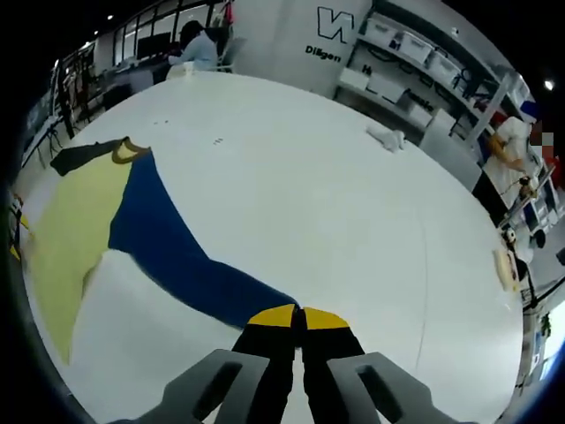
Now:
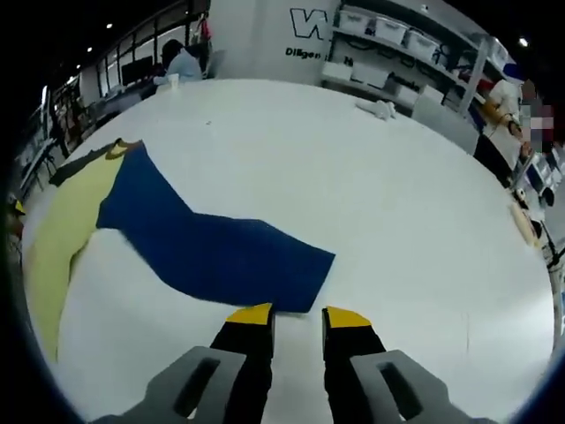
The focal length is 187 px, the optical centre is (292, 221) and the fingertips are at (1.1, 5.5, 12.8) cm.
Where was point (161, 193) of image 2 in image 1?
[167, 215]
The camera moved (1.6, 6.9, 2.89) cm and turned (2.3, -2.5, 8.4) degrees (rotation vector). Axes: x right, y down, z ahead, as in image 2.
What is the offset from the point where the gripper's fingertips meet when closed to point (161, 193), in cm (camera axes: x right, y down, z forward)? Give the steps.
Match in image 1: (167, 215)
Lens distortion: too large to triangulate
Depth ≈ 19.2 cm
Right of the camera ≈ -16.5 cm
Down from the camera ≈ -3.6 cm
Offset = (right, down, depth) − fingertips = (-16.5, -3.6, 19.2) − (1.1, 5.5, 12.8) = (-17.6, -9.1, 6.4) cm
Between the fingers? no
